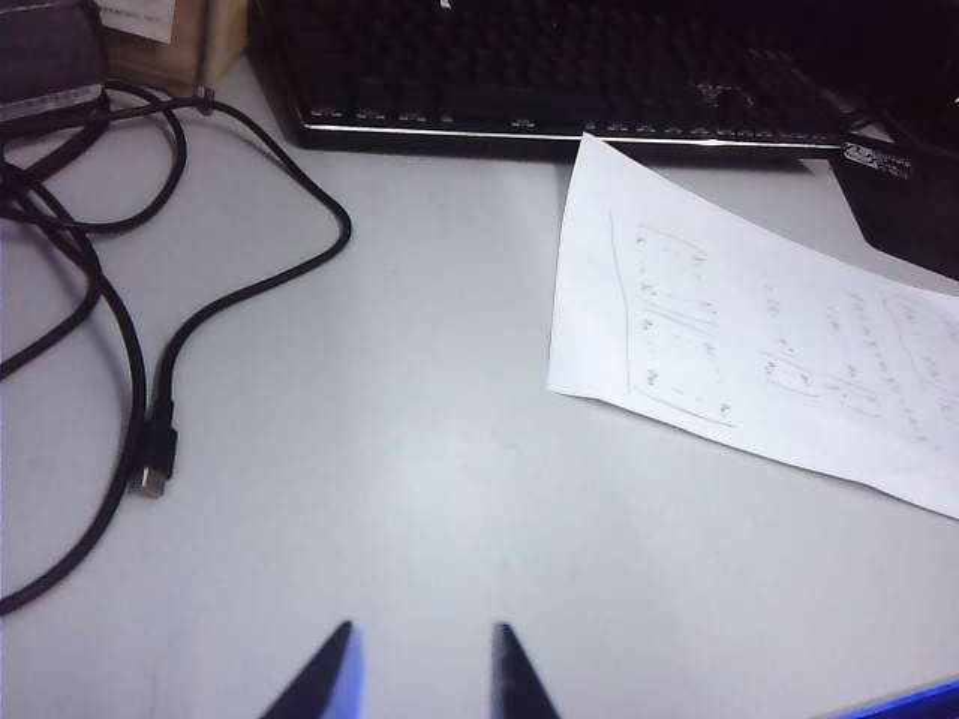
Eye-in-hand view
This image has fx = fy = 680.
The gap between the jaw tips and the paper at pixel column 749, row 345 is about 0.306 m.
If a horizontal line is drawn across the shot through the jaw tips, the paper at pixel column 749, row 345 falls above it.
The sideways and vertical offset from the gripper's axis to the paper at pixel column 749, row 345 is 0.143 m to the right and 0.088 m down.
